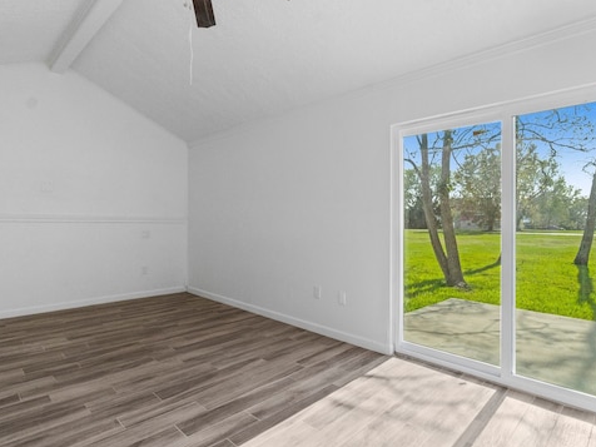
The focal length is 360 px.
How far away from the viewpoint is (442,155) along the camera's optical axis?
9.91 feet

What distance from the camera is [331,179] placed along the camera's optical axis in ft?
11.7

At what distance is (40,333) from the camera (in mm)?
3590

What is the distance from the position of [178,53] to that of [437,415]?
3806 mm

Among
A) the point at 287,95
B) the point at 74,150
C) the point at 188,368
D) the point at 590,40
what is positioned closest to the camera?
the point at 590,40

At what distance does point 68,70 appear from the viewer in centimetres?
463

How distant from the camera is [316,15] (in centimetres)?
267

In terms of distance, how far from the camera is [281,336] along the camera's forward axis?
355cm

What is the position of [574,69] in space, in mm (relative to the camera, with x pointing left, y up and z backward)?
(-1696, 946, -2250)

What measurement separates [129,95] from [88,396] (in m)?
3.87

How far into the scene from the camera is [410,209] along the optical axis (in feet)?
10.3

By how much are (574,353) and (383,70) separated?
2468mm

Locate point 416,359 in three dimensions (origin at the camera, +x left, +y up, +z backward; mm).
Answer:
(-980, -1133, -2993)

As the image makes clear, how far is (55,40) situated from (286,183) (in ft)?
9.38

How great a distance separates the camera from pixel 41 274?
14.4ft

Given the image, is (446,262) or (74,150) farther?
(74,150)

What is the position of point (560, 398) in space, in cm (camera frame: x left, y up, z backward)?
(-168, -112, -232)

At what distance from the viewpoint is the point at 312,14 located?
2669mm

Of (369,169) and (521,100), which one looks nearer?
(521,100)

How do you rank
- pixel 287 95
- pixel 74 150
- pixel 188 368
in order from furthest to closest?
pixel 74 150 → pixel 287 95 → pixel 188 368

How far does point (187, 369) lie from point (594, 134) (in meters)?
3.27

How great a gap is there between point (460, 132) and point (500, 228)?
83cm

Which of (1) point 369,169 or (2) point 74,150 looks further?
(2) point 74,150
